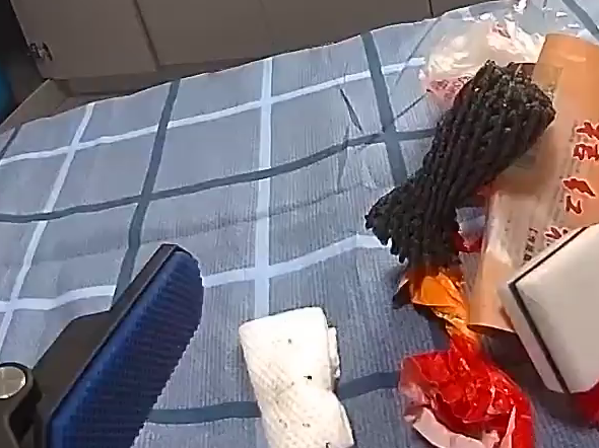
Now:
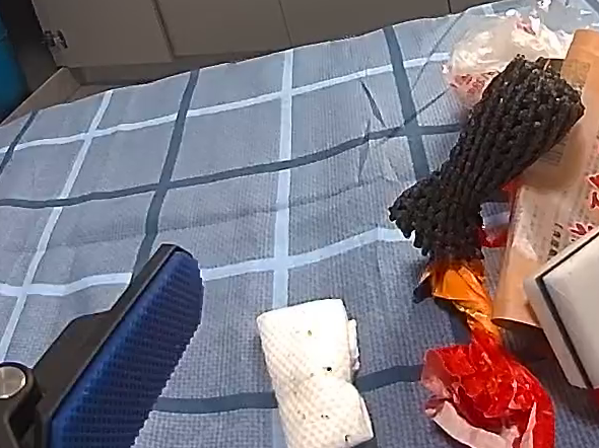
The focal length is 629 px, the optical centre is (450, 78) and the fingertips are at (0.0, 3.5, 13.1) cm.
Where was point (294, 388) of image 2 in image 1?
[276, 396]
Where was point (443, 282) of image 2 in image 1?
[421, 288]
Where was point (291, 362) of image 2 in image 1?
[273, 371]
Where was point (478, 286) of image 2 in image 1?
[456, 292]
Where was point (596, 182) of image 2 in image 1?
[570, 186]
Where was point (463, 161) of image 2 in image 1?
[436, 168]
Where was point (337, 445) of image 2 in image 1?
out of view
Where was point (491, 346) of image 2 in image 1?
[470, 351]
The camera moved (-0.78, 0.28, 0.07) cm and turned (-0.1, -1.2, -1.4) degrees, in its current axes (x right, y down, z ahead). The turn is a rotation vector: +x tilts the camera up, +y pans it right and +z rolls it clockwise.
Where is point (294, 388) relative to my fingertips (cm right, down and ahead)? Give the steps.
Match in image 1: (276, 396)
Lens distortion: too large to triangulate
Depth: about 27.3 cm
Right of the camera: about -7.6 cm
Down from the camera: about 15.2 cm
From the fingertips = (right, down, depth) - fingertips = (-7.6, 15.2, 27.3) - (0.0, 3.5, 13.1) = (-7.6, 11.7, 14.2) cm
Would the fingertips close on that exact spot? no
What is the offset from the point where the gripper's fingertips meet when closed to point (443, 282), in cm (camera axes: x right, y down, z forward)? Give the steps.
Match in image 1: (421, 288)
Lens distortion: too large to triangulate
Depth: about 32.4 cm
Right of the camera: about -0.4 cm
Down from the camera: about 11.0 cm
From the fingertips = (right, down, depth) - fingertips = (-0.4, 11.0, 32.4) - (0.0, 3.5, 13.1) = (-0.4, 7.5, 19.3) cm
Would the fingertips close on that exact spot? no
